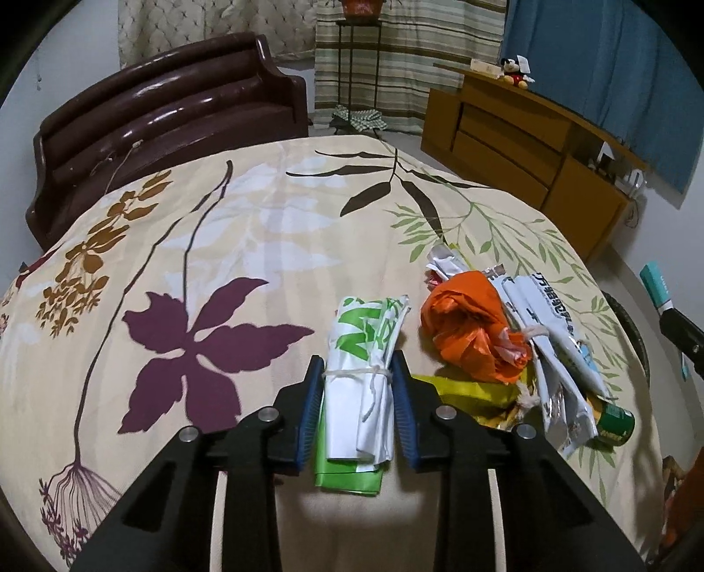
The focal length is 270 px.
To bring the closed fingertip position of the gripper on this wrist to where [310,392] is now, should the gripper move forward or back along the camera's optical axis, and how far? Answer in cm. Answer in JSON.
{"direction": "back", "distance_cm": 4.1}

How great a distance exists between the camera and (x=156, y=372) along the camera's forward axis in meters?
0.118

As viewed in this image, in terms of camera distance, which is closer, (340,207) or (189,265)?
(189,265)

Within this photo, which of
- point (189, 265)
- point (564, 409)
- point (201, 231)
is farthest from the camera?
point (201, 231)

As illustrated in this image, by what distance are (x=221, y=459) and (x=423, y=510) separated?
3.46 inches

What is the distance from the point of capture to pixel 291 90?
4.173ft

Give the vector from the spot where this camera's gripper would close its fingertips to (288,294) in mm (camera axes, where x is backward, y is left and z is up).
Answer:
(-25, 39, 36)

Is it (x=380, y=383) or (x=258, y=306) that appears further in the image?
(x=258, y=306)

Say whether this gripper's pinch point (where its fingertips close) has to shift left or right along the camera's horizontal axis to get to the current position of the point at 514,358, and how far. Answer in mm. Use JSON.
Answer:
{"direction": "right", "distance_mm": 70}

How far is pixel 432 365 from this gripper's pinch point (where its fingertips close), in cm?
4.0

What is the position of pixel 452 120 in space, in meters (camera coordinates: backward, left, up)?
(-1.291, -0.576, 1.051)

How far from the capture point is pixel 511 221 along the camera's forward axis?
8.61 inches

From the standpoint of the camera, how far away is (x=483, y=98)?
0.996 metres

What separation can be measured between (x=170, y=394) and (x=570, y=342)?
21.8 cm

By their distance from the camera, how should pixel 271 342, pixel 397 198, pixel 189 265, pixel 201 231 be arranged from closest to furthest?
pixel 271 342
pixel 189 265
pixel 201 231
pixel 397 198

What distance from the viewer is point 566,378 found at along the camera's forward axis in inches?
3.57

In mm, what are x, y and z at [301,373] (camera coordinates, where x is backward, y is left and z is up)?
(-127, 27, -38)

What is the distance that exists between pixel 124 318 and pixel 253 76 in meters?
2.149

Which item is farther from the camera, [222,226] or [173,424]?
[222,226]

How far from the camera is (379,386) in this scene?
0.321 ft

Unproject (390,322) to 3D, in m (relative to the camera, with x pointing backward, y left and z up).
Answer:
(-0.117, -0.015, -0.011)

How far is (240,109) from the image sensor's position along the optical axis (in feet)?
4.411

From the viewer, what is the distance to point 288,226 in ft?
0.637

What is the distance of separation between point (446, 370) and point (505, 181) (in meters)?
1.423

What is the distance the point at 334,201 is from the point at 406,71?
204.2 centimetres

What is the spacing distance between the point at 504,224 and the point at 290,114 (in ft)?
5.430

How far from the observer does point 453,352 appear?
115 mm
